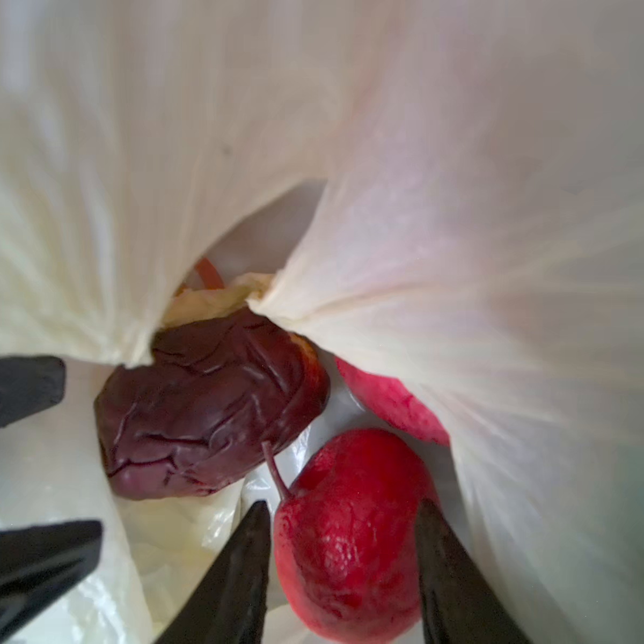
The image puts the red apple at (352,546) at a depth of 112 millimeters.
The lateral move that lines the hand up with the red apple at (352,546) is 2 millimeters right.
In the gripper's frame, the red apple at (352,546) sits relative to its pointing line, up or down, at 22 millimeters down.
